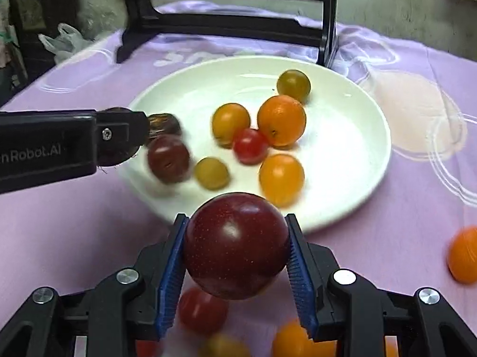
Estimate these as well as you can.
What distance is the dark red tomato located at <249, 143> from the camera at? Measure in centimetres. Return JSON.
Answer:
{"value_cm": 25}
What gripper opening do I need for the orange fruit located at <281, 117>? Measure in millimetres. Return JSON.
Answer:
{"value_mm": 43}
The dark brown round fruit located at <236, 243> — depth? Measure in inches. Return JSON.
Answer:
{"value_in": 4}
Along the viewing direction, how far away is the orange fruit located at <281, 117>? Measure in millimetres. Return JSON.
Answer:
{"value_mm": 248}
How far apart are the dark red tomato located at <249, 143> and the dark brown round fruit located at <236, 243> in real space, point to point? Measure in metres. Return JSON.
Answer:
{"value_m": 0.16}
